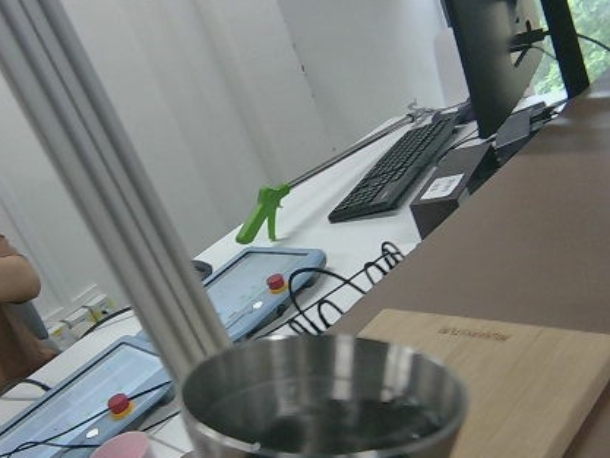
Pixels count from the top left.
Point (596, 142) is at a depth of 0.96 m.
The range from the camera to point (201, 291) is 0.60 m.
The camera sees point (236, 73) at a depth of 2.68 m.
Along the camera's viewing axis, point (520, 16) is 1.23 m out.
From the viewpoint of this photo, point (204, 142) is 2.92 m away.
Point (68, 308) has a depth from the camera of 2.54 m.
